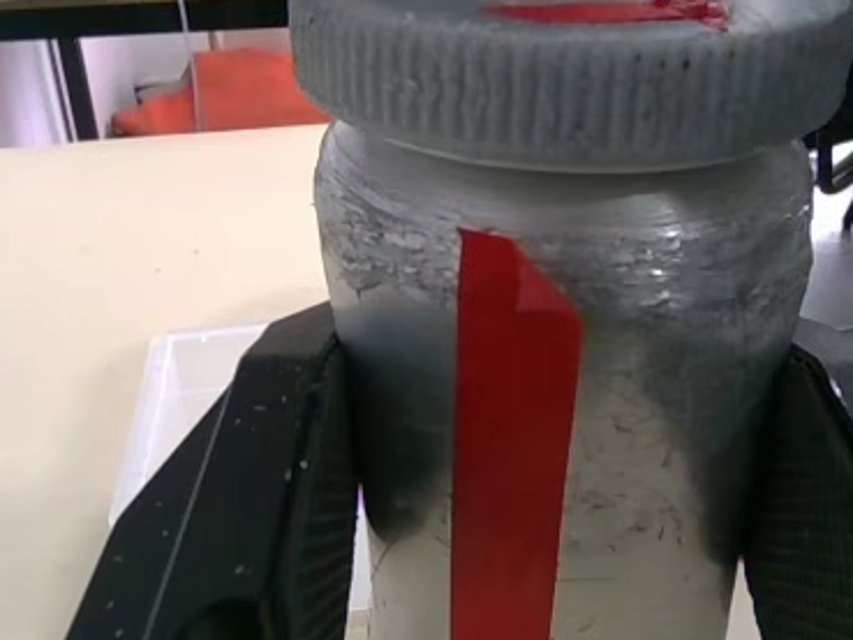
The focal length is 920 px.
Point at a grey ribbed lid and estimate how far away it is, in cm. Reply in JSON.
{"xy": [408, 58], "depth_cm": 6.4}
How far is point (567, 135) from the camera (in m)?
0.063
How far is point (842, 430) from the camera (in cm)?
7.2
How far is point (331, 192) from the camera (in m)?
0.077
